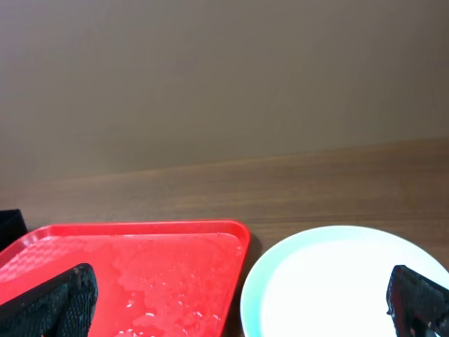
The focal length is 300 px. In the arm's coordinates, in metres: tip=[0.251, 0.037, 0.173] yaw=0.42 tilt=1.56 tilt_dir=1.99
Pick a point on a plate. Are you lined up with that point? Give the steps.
Plate: pixel (314, 293)
Where the gripper would land if it went straight down: below the picture
Error right in the picture ≈ 0.037 m
Error up in the picture ≈ 0.149 m
Picture right, in the arm's axes = (cos(yaw), sin(yaw)) = (cos(0.42), sin(0.42)) = (0.913, 0.408)
Picture up, in the arm's axes = (-sin(yaw), cos(yaw)) = (-0.408, 0.913)
Move = error right × picture right + error up × picture up = 0.037 × (0.913, 0.408) + 0.149 × (-0.408, 0.913) = (-0.027, 0.151) m
Goal = tip + move = (0.251, 0.037) + (-0.027, 0.151) = (0.224, 0.188) m
Distance to move = √((-0.027)² + 0.151²) = 0.153 m
Lined up (within 0.02 m)? 0.153 ≥ 0.02, so no
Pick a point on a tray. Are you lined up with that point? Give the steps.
Tray: pixel (166, 265)
Where the gripper would land if it went straight down: below the picture
Error right in the picture ≈ -0.137 m
Error up in the picture ≈ 0.227 m
Picture right, in the arm's axes = (cos(yaw), sin(yaw)) = (cos(0.42), sin(0.42)) = (0.913, 0.408)
Picture up, in the arm's axes = (-sin(yaw), cos(yaw)) = (-0.408, 0.913)
Move = error right × picture right + error up × picture up = -0.137 × (0.913, 0.408) + 0.227 × (-0.408, 0.913) = (-0.218, 0.151) m
Goal = tip + move = (0.251, 0.037) + (-0.218, 0.151) = (0.033, 0.188) m
Distance to move = √((-0.218)² + 0.151²) = 0.265 m
Lined up (within 0.02 m)? 0.265 ≥ 0.02, so no
